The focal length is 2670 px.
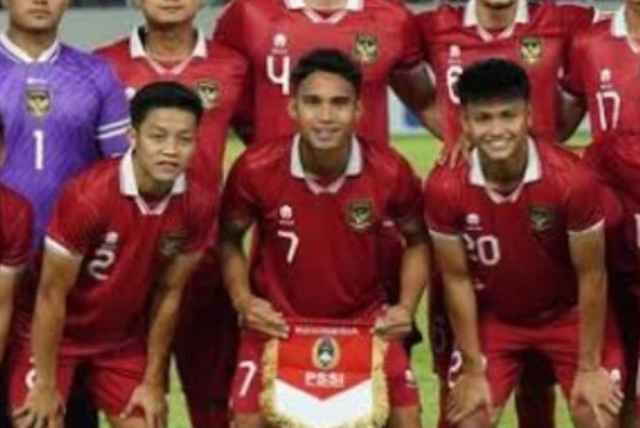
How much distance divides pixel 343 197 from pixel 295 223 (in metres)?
0.19

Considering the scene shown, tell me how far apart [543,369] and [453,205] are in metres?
0.86

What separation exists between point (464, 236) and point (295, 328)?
0.66 metres

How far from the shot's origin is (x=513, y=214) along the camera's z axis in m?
9.02

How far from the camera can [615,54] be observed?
379 inches

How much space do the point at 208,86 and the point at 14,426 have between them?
4.83ft

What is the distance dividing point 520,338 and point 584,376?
12.1 inches

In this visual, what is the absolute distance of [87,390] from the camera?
361 inches

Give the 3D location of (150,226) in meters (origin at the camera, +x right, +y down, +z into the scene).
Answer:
(-0.56, 0.04, 8.85)

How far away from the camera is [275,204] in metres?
8.95

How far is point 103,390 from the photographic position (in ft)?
29.7

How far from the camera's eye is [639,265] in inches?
369

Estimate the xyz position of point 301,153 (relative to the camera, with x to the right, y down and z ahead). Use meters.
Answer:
(-0.06, -0.20, 8.91)

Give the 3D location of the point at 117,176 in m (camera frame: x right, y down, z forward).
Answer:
(-0.67, -0.12, 8.80)

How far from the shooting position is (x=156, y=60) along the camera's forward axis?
956cm

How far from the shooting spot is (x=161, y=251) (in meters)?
8.92

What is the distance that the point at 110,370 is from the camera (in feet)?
29.7

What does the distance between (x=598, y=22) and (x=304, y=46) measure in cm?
109
